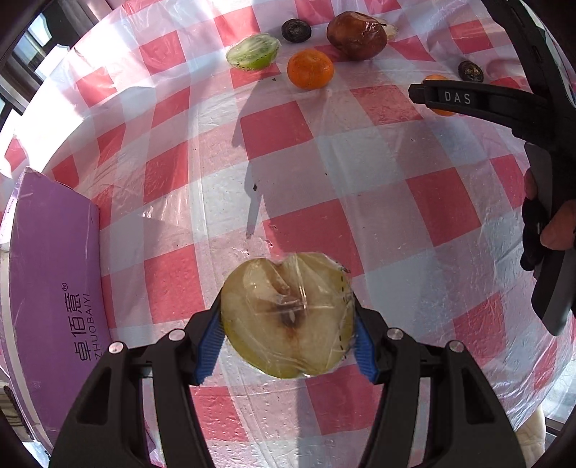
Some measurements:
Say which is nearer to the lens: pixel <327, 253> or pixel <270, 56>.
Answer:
pixel <327, 253>
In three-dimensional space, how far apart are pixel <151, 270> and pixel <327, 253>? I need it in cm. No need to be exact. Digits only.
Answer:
14
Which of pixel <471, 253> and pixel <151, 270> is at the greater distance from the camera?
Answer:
pixel <151, 270>
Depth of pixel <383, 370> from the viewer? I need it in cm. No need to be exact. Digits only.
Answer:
6
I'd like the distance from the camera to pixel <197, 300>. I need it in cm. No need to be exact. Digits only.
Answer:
15
